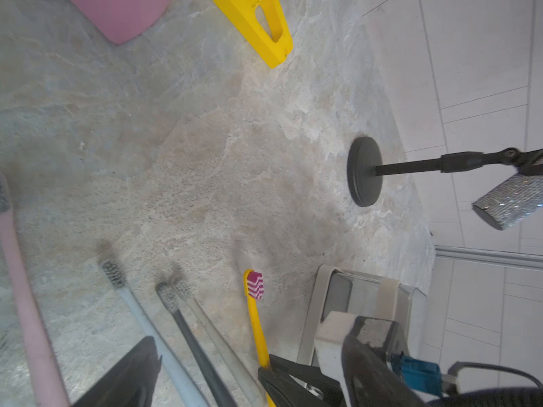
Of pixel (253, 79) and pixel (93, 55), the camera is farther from pixel (253, 79).
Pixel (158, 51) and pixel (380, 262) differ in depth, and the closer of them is pixel (158, 51).
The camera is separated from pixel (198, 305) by 7.5 inches.
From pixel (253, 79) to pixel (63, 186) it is 7.4 inches.
